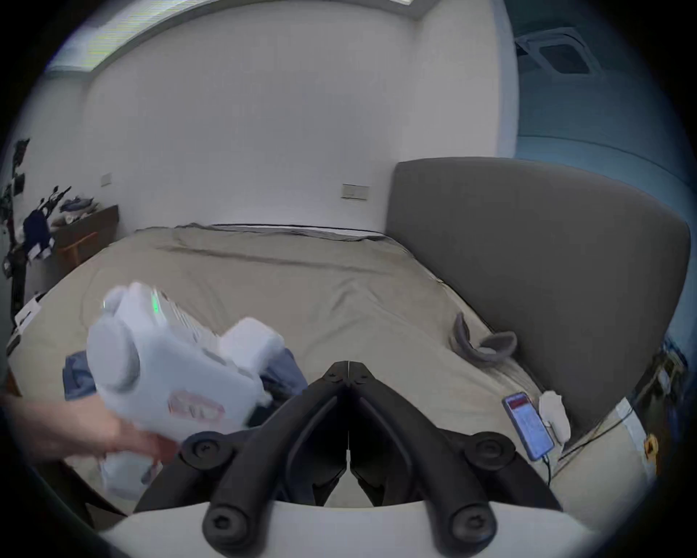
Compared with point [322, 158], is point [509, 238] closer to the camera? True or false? true
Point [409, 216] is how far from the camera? 107.4 cm
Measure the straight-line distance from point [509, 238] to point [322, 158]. 116.7 cm
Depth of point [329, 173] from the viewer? 124.4 cm
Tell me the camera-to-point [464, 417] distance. 28.8 cm
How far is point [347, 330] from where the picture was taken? 48.8 cm
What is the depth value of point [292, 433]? 5.5 cm
